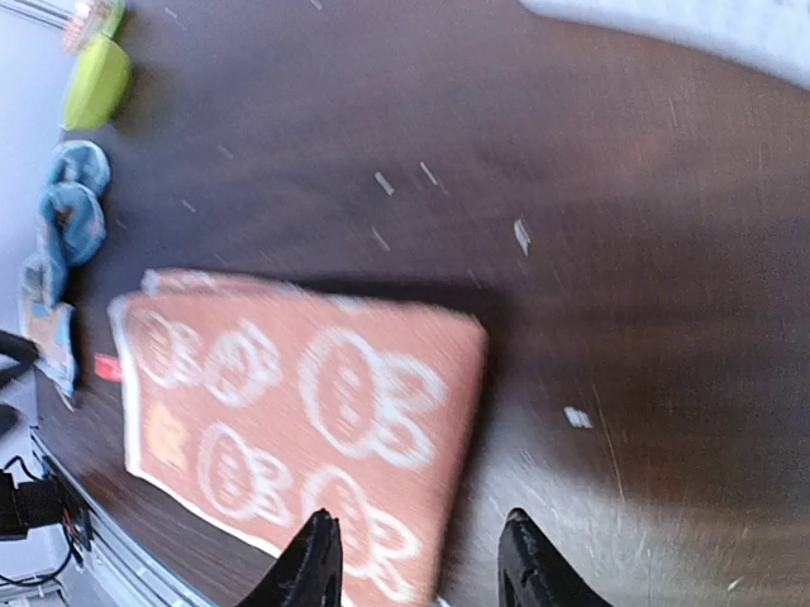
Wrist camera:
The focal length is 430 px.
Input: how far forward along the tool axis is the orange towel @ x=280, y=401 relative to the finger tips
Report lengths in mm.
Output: 86 mm
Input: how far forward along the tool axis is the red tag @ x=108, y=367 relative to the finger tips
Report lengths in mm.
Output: 200 mm
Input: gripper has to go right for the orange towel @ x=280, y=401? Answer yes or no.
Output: no
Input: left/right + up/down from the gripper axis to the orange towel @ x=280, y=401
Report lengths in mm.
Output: 60 mm left, 27 mm down
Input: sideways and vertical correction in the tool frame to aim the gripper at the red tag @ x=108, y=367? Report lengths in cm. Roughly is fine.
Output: 27 cm left, 9 cm down
